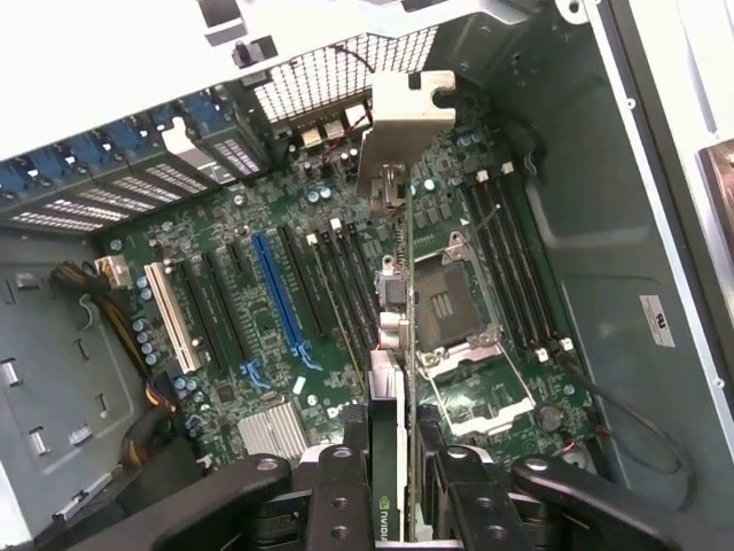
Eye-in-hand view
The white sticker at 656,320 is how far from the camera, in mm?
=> Roughly 251 mm.
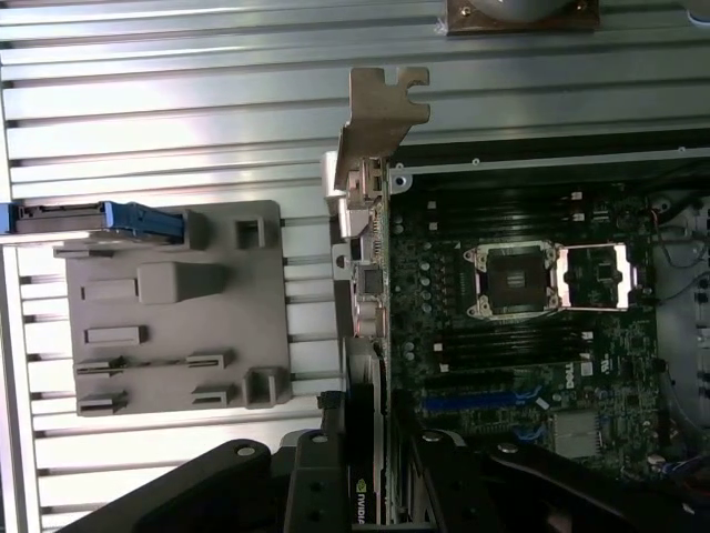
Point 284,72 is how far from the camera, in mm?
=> Roughly 447 mm.
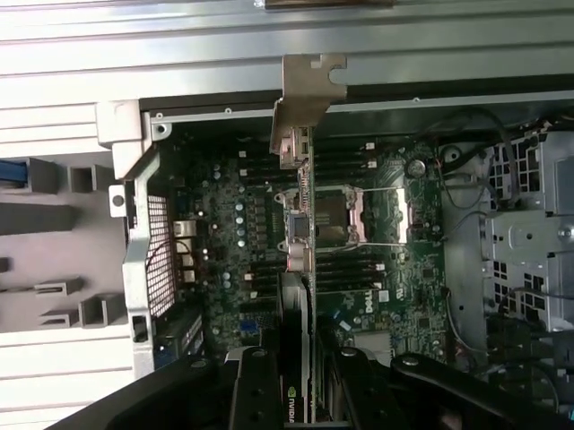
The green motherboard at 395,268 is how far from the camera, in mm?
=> Roughly 411 mm.
